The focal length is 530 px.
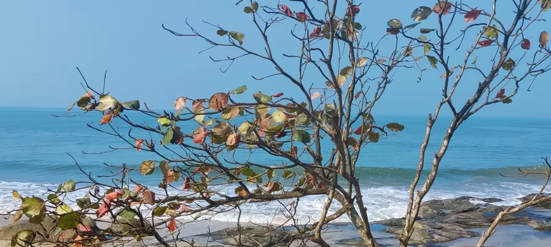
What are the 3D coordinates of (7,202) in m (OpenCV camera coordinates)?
(-7.29, 2.17, 14.65)

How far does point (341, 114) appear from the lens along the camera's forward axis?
247 cm

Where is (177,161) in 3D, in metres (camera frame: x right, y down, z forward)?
(-0.39, 0.15, 2.13)

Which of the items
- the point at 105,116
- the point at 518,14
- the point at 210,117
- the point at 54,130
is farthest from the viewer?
the point at 54,130

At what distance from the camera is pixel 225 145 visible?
2187mm

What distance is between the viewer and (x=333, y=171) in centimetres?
252

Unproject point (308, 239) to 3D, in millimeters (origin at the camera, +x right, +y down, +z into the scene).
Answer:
(162, 565, 2533)

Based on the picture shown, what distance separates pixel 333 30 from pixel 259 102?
48 centimetres

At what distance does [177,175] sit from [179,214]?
0.55 ft

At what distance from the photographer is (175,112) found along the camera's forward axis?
86.3 inches

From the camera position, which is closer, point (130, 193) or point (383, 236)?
point (130, 193)

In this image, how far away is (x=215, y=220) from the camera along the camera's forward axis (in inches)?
435

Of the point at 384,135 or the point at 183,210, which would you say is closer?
the point at 183,210

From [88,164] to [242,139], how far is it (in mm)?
24917

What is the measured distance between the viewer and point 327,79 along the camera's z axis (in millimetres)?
2841

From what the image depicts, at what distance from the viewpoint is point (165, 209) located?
88.4 inches

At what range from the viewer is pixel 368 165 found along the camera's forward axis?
2468cm

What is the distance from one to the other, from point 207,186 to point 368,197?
46.0 feet

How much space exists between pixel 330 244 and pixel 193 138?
23.8 feet

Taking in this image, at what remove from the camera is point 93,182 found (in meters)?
2.10

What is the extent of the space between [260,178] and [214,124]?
512 millimetres

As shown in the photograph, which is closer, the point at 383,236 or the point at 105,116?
the point at 105,116

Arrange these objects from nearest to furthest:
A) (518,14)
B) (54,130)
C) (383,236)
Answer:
(518,14), (383,236), (54,130)
